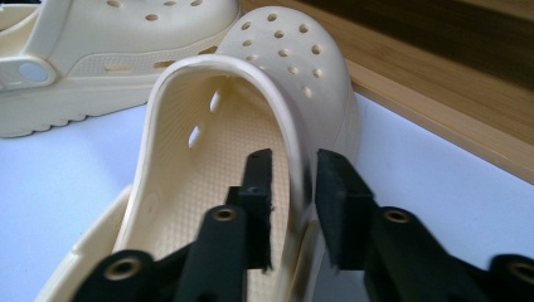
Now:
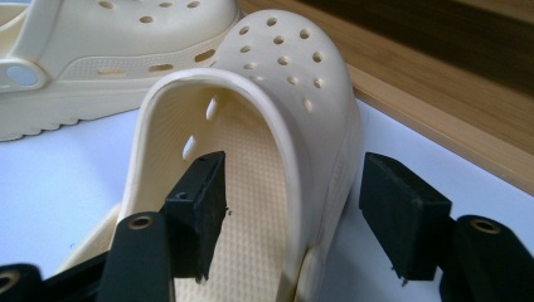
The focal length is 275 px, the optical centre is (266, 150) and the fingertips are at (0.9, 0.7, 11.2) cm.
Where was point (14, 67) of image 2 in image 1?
[26, 64]
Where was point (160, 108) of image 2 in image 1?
[169, 94]
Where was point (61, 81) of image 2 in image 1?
[70, 77]
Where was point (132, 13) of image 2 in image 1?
[138, 11]
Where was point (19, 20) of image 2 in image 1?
[31, 19]
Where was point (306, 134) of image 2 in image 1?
[305, 116]
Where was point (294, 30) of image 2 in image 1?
[293, 25]
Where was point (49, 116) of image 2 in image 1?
[58, 112]
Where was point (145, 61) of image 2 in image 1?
[150, 57]
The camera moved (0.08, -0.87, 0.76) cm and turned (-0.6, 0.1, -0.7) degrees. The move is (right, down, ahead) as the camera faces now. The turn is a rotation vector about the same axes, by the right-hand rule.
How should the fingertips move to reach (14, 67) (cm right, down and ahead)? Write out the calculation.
Match in image 1: (26, 64)
Lens distortion: small
Corrected for the turn = (26, 64) rotated by (0.6, -0.1, 0.7) degrees = (25, 58)
Disparity in x = 25 - 14 = 11 px
Pixels from centre = 25 - 266 = -241 px
Depth = (focal length * move right - pixels from centre * move ahead) / disparity = (275 * 0.08 - (-241) * 0.76) / 11 = (22 - (-183.16)) / 11 = 205.16 / 11 = 18.7 cm
Right of the camera: about -17.3 cm
Down from the camera: about -5.7 cm
From the fingertips = (right, down, depth) - fingertips = (-17.3, -5.7, 18.7) - (0.9, 0.7, 11.2) = (-18.2, -6.4, 7.5) cm
Between the fingers? no
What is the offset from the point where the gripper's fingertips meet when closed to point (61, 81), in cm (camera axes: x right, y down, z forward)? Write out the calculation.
Match in image 1: (70, 77)
Lens distortion: small, but there's too little parallax to triangulate reliably
Estimated depth: about 20.2 cm
Right of the camera: about -15.3 cm
Down from the camera: about -5.2 cm
From the fingertips = (right, down, depth) - fingertips = (-15.3, -5.2, 20.2) - (0.9, 0.7, 11.2) = (-16.2, -5.9, 9.0) cm
Between the fingers? no
